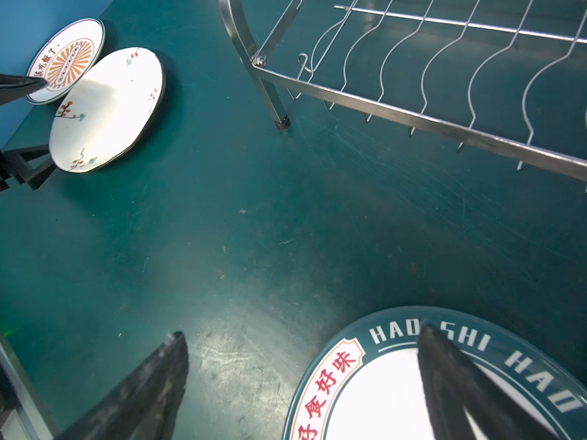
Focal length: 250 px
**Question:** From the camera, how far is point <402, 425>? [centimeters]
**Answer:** The depth is 17.7 centimeters.

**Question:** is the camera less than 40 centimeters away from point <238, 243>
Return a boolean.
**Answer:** True

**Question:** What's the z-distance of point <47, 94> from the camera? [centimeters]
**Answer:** Its depth is about 41.1 centimeters.

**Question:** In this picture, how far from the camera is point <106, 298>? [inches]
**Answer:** Depth: 11.1 inches.

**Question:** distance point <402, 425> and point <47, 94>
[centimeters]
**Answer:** It comes to 63.9 centimeters.

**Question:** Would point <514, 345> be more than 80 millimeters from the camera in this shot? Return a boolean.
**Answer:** True

